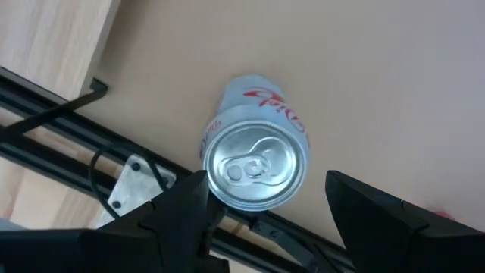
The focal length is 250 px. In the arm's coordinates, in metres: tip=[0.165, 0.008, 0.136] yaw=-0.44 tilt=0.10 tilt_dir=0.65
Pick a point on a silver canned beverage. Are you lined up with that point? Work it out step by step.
Silver canned beverage: at (255, 145)
Spot straight below the gripper: (266, 179)
Error right in the picture ≈ -0.005 m
Error up in the picture ≈ 0.016 m
Picture right, in the arm's axes = (cos(yaw), sin(yaw)) = (cos(-0.44), sin(-0.44)) = (0.905, -0.426)
Picture up, in the arm's axes = (-sin(yaw), cos(yaw)) = (0.426, 0.905)
Move = error right × picture right + error up × picture up = -0.005 × (0.905, -0.426) + 0.016 × (0.426, 0.905) = (0.002, 0.017) m
Target = tip + move = (0.165, 0.008) + (0.002, 0.017) = (0.167, 0.025) m
Length of the move = √(0.002² + 0.017²) = 0.017 m
Lined up (within 0.02 m)? 0.017 < 0.02, so yes
